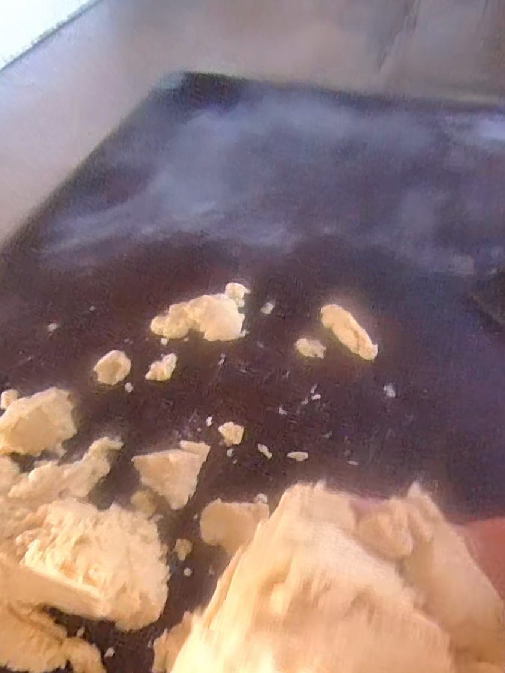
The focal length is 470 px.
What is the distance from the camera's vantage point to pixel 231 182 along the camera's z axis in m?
0.79

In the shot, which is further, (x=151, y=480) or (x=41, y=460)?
(x=41, y=460)

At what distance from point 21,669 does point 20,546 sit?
0.13 metres

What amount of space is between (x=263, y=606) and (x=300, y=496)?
8.7 cm

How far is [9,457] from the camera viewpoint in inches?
20.13

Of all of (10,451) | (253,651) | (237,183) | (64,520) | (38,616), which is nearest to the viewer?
(253,651)

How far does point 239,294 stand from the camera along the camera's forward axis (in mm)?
618

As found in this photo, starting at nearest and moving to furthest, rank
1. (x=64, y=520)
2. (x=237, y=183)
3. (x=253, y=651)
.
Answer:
(x=253, y=651) → (x=64, y=520) → (x=237, y=183)

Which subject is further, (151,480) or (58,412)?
(58,412)

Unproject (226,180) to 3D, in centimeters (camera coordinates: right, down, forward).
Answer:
(-4.4, -26.4, 79.8)

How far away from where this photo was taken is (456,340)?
0.56 metres

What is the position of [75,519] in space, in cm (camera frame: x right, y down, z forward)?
(-13.7, 14.1, 36.4)

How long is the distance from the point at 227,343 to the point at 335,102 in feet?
1.40

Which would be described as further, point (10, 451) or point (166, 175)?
point (166, 175)

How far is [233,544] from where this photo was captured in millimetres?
430

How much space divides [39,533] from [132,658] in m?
0.15

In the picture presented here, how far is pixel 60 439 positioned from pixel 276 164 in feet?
1.76

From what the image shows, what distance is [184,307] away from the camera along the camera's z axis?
58.8 centimetres

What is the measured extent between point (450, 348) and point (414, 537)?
1.011 ft

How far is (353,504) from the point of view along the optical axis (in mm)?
328

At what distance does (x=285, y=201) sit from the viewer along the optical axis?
75.8 centimetres

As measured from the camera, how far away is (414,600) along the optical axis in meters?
0.30

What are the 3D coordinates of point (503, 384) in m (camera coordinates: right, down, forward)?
(0.292, 0.055, 0.549)
